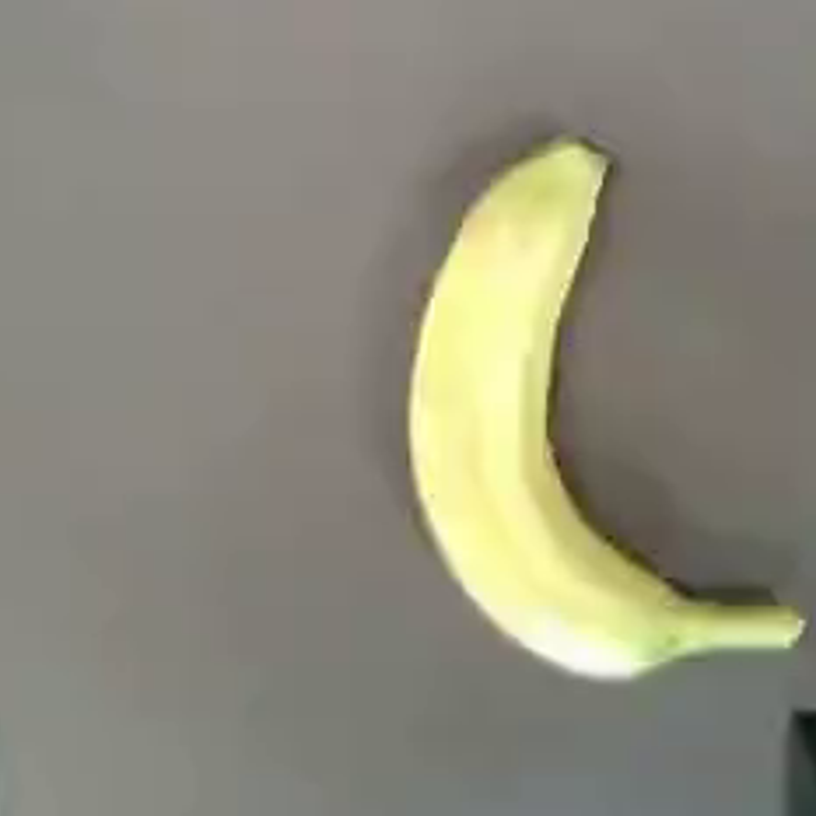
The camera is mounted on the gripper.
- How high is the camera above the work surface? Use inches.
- The camera is at 15.8 in.
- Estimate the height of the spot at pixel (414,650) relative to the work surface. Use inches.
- Its height is 0.0 in.
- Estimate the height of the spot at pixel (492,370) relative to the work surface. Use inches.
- Its height is 1.0 in.
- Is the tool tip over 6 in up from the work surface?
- Yes
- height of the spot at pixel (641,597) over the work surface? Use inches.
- It's 0.7 in up.
